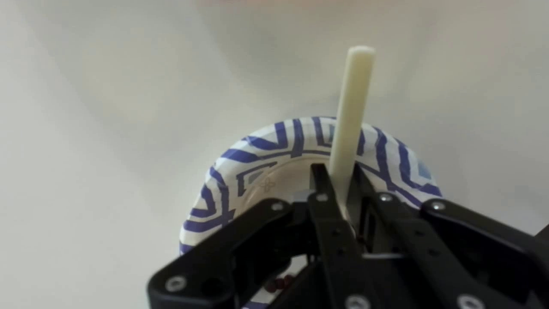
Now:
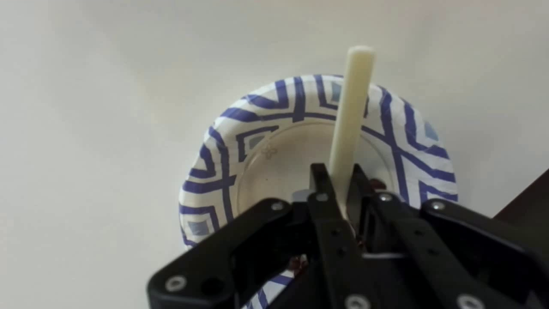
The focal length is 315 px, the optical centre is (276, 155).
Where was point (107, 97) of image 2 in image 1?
[96, 180]
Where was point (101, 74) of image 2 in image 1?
[90, 159]
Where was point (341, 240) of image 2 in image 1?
on the gripper
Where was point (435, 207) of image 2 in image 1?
on the gripper
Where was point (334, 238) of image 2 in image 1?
on the gripper
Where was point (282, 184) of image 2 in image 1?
hidden
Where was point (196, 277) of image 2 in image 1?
on the gripper
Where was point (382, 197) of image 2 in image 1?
on the gripper
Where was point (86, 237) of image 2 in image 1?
out of view
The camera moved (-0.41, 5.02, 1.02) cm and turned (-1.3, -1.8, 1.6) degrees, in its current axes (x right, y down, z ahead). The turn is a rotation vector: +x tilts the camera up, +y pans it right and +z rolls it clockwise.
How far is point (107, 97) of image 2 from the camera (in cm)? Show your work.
Same point in image 1: (96, 180)
Lens distortion: small
With the camera's turn undone = (96, 180) rotated by (1.3, 1.8, -1.6) degrees = (110, 177)
Shift in y = 177 - 97 = 80 px
Pixels from centre = 177 - 155 = 22 px
Depth = (focal length * move down - pixels from centre * move ahead) / shift = (315 * 5.02 - 22 * 1.02) / 80 = (1581.3 - 22.44) / 80 = 1558.86 / 80 = 19.5 cm
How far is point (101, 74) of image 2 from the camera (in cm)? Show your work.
Same point in image 1: (90, 159)
Lens distortion: small
With the camera's turn undone = (90, 159) rotated by (1.3, 1.8, -1.6) degrees = (103, 157)
Shift in y = 157 - 74 = 83 px
Pixels from centre = 157 - 155 = 2 px
Depth = (focal length * move down - pixels from centre * move ahead) / shift = (315 * 5.02 - 2 * 1.02) / 83 = (1581.3 - 2.04) / 83 = 1579.26 / 83 = 19.0 cm
